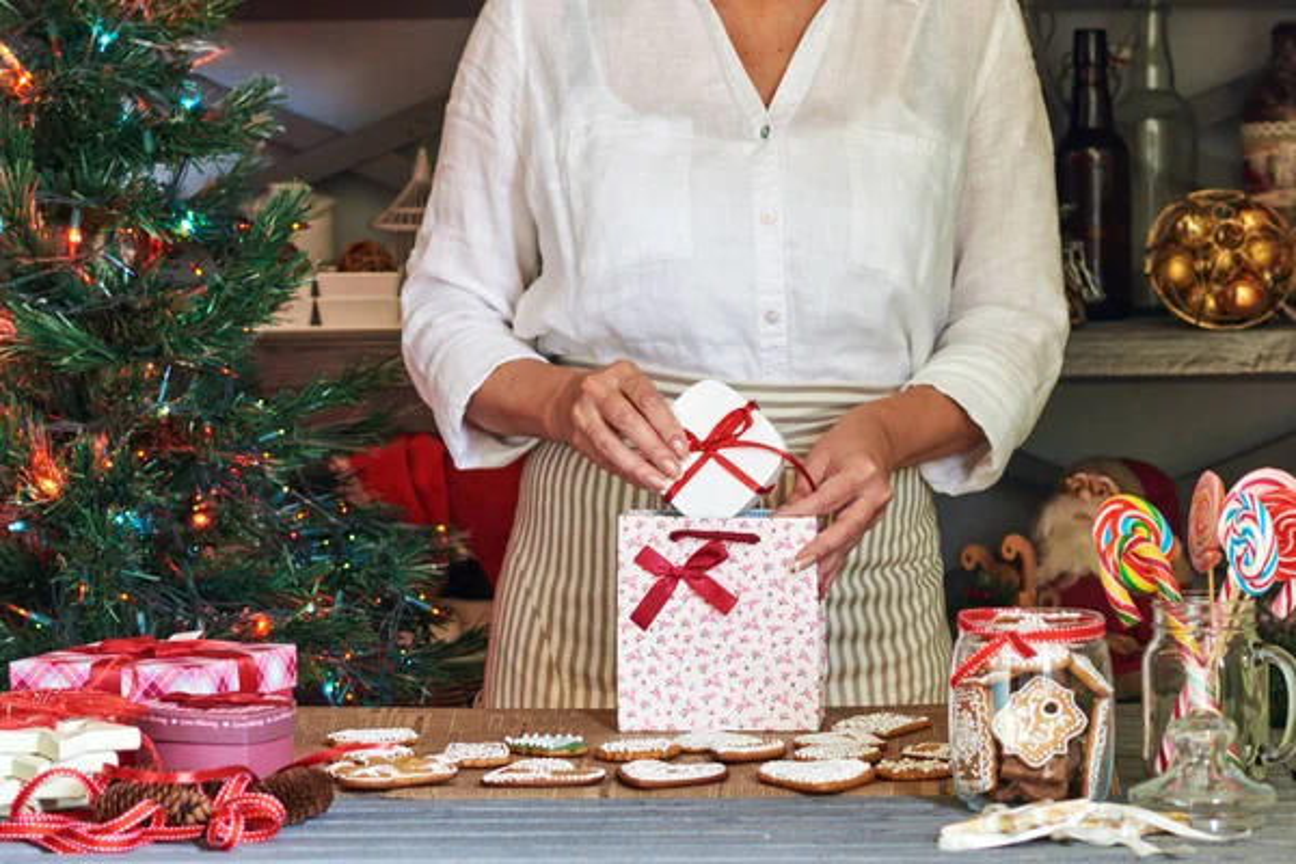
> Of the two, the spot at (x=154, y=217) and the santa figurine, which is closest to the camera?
Should be the spot at (x=154, y=217).
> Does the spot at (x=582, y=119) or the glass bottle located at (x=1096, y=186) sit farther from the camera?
Farther: the glass bottle located at (x=1096, y=186)
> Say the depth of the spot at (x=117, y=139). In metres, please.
The spot at (x=117, y=139) sits about 2.82 meters away.
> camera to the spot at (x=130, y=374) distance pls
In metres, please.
2.78 meters, roughly.
